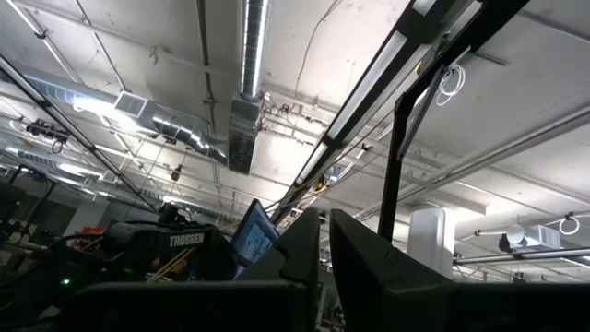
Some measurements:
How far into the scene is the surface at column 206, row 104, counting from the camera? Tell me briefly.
3.47 meters.

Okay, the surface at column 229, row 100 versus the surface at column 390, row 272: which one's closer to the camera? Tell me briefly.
The surface at column 390, row 272, I think.

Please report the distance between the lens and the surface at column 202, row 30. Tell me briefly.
Roughly 2.55 meters from the viewpoint.

